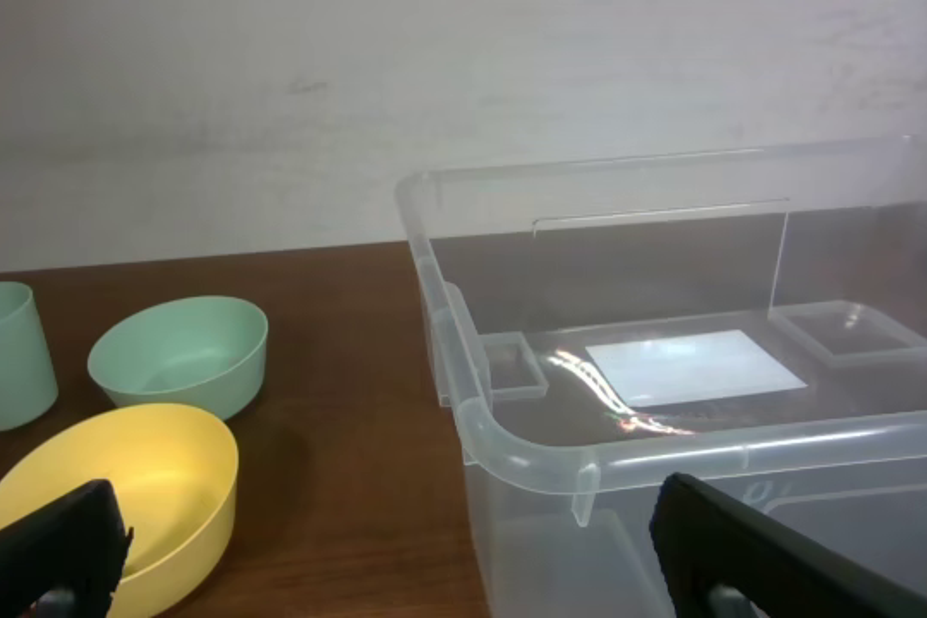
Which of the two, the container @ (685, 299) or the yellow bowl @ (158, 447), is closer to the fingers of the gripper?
the yellow bowl
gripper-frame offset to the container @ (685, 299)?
right: 22.8 cm, down: 11.2 cm, forward: 32.5 cm
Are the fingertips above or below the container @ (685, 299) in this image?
below
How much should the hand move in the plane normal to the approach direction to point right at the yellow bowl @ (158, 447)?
left: 13.4 cm, down: 13.7 cm
